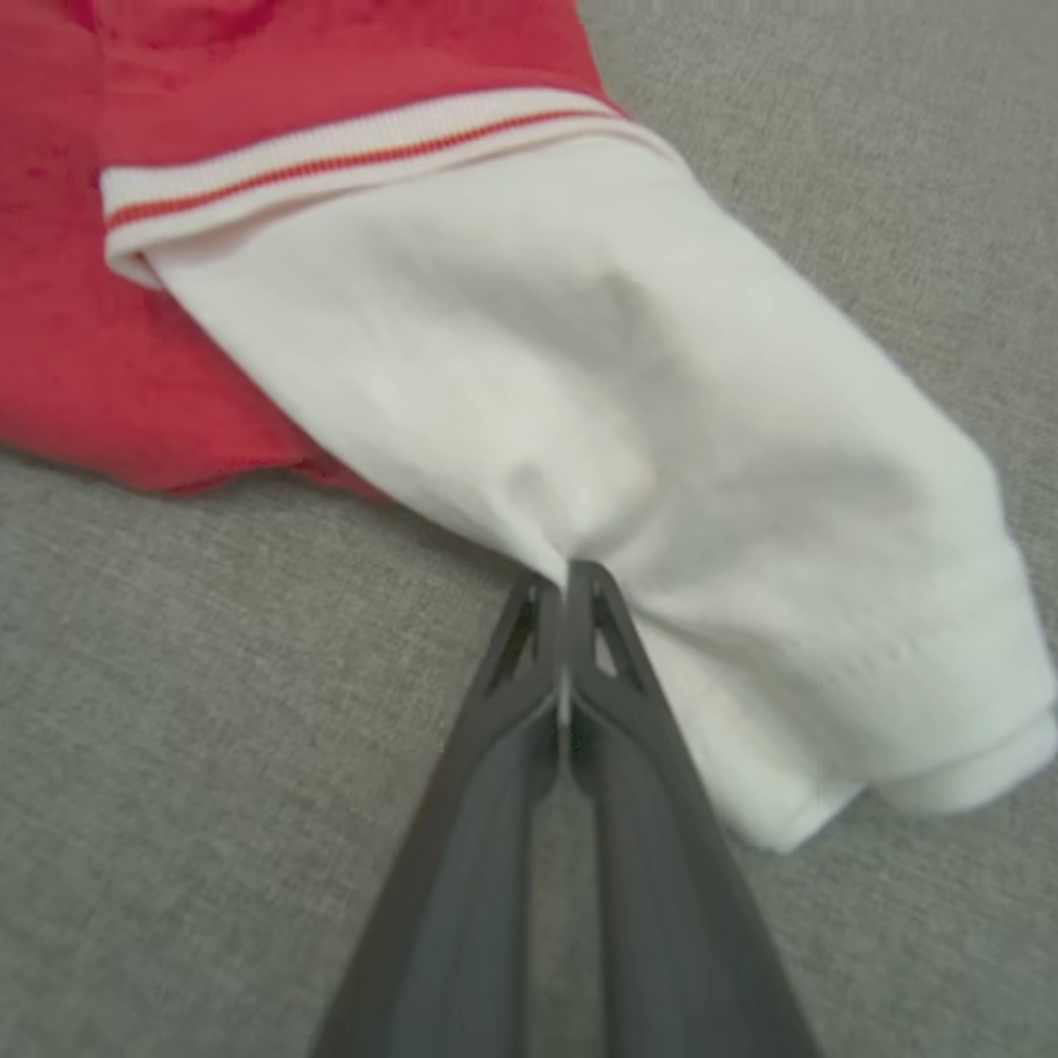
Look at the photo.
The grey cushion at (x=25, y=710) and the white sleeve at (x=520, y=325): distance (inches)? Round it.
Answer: 4
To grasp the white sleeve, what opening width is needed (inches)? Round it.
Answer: 2
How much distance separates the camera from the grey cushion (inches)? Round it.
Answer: 4
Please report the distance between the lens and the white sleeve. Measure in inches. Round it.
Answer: 4
